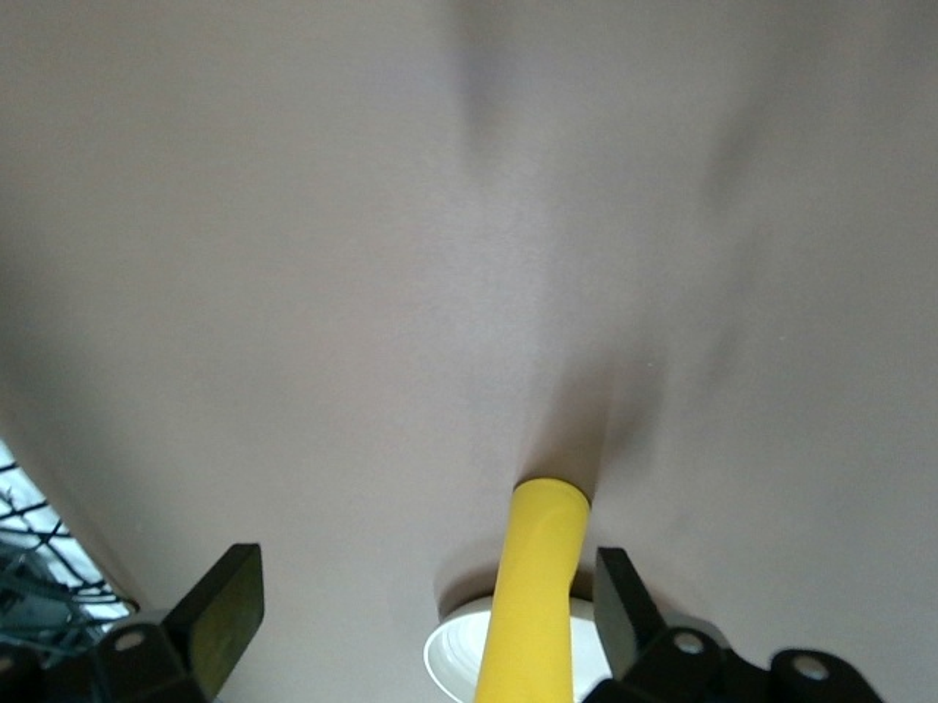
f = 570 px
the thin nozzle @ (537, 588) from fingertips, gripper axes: 0.042 m right, then 0.063 m down, then 0.097 m forward
